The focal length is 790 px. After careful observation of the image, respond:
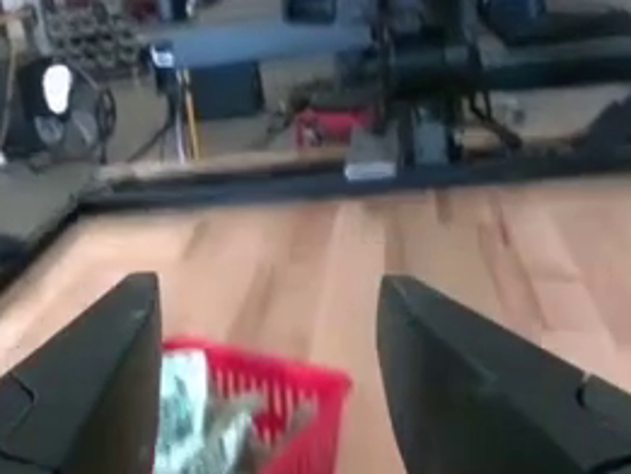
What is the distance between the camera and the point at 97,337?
0.271ft

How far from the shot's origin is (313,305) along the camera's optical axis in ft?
1.441

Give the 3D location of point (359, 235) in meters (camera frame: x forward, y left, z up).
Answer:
(0.509, -0.026, 0.001)

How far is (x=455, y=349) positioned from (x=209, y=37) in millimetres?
895

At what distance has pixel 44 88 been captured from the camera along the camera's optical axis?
3.278 metres

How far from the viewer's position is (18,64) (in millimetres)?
3264

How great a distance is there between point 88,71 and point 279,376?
3398 millimetres

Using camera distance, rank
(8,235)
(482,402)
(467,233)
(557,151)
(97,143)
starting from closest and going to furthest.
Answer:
1. (482,402)
2. (467,233)
3. (8,235)
4. (557,151)
5. (97,143)

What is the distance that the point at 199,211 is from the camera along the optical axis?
56.7 cm

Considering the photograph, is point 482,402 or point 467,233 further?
point 467,233

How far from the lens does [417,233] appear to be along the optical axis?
50.0cm

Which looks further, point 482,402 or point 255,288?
point 255,288

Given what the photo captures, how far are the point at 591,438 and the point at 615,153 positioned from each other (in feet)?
1.888

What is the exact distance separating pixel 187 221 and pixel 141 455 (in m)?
0.476

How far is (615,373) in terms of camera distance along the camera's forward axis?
0.363 m

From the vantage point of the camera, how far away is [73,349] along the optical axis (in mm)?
79

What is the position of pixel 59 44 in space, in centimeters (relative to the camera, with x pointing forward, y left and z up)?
(343.7, 118.0, 88.4)

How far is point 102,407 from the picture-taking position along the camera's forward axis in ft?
0.227

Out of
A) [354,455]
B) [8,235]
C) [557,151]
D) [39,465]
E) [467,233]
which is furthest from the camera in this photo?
[557,151]

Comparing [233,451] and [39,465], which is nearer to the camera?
[39,465]

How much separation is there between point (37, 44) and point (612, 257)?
3.435 meters

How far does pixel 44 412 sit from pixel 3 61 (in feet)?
11.797

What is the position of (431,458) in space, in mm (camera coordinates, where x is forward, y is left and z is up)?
(92, -12, -24)
